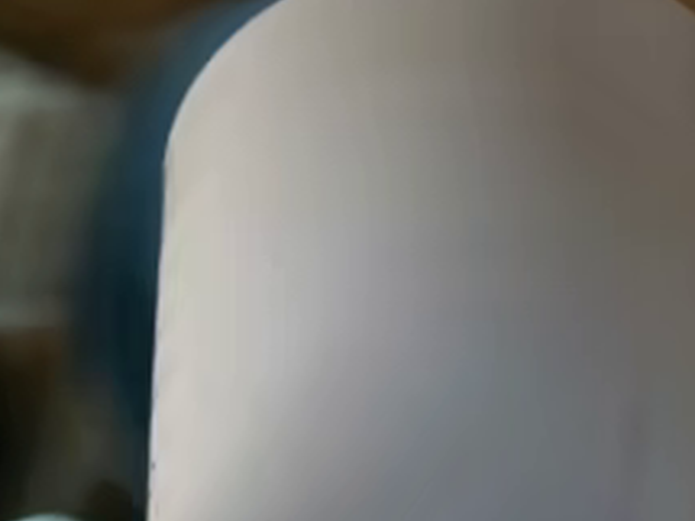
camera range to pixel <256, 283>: 9.0 centimetres.
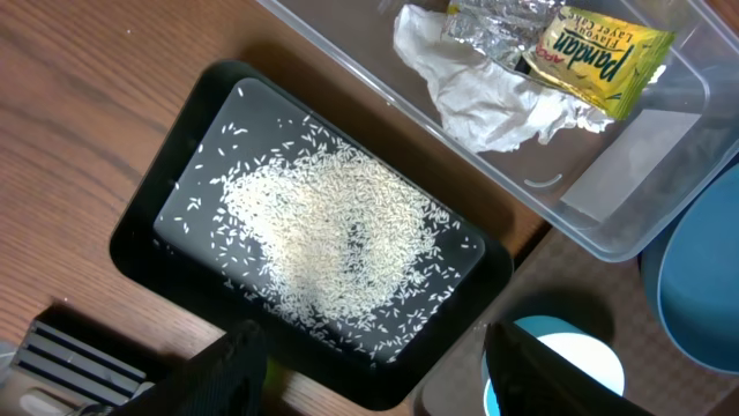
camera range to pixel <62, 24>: 27.1 centimetres.
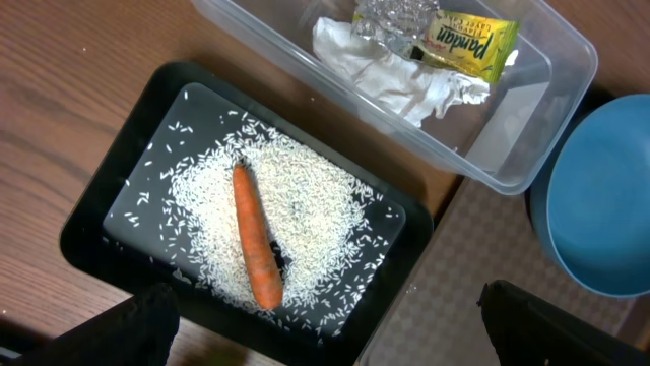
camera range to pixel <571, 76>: 25.9 centimetres.
